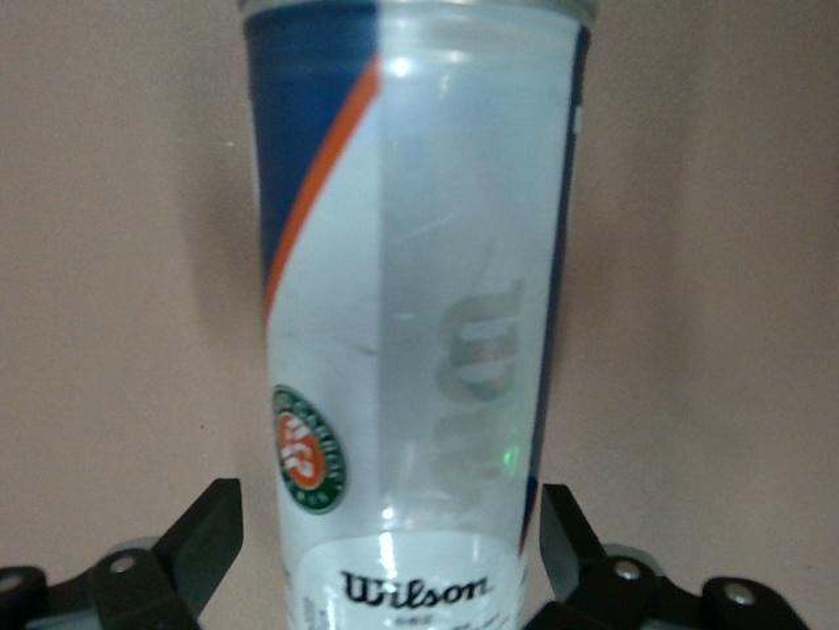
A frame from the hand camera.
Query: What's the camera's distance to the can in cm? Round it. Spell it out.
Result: eight centimetres
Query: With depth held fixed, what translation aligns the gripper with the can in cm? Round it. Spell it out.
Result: right by one centimetre; up by ten centimetres
